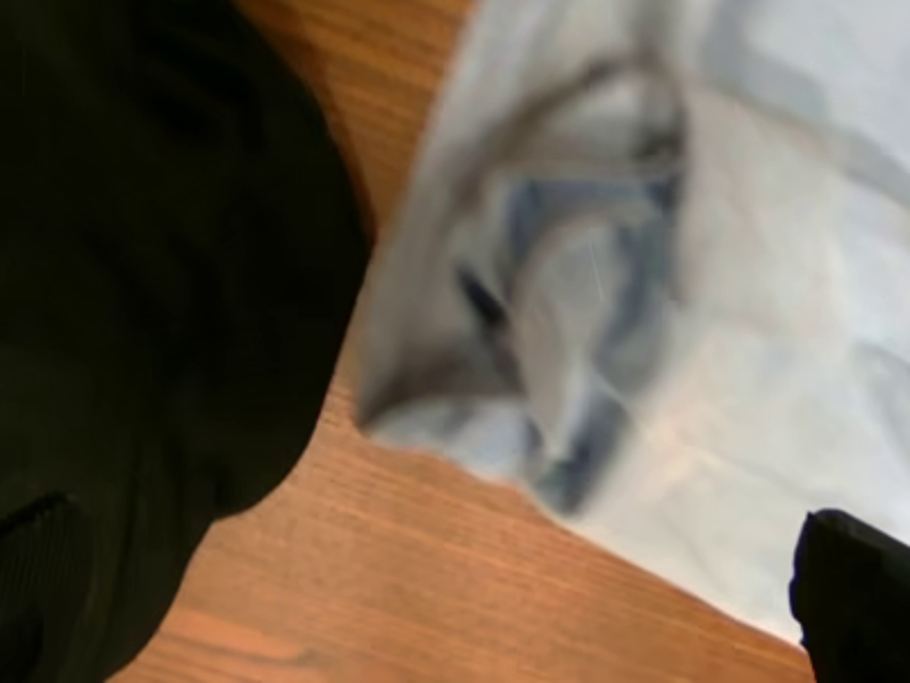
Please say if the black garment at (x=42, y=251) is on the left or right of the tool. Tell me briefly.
Going by the photo, left.
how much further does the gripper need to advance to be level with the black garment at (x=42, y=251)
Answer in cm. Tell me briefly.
Around 11.6 centimeters forward.
